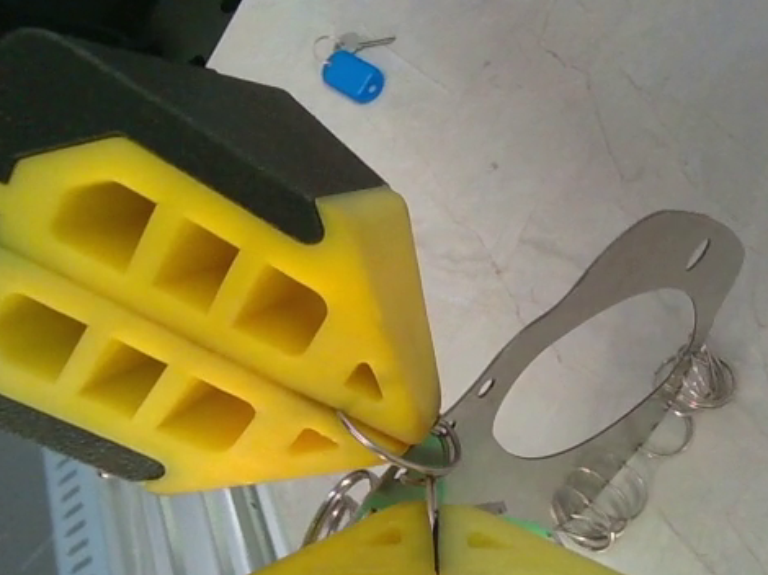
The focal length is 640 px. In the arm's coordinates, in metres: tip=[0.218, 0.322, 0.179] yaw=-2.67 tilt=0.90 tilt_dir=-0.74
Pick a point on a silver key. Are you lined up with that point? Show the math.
Silver key: at (353, 43)
Spot straight below the gripper: (625, 540)
Gap right in the image ≈ -0.123 m
Gap up in the image ≈ 0.278 m
Image right, in the arm's axes = (cos(yaw), sin(yaw)) = (cos(-2.67), sin(-2.67)) = (-0.891, -0.454)
Image up, in the arm's axes = (-sin(yaw), cos(yaw)) = (0.454, -0.891)
Move = gap right · image right + gap up · image up = -0.123 · (-0.891, -0.454) + 0.278 · (0.454, -0.891) = (0.236, -0.192) m
New position = tip + move = (0.218, 0.322) + (0.236, -0.192) = (0.454, 0.130) m
Length of the move = √(0.236² + (-0.192)²) = 0.304 m
Lined up (within 0.02 m)? 0.304 ≥ 0.02, so no
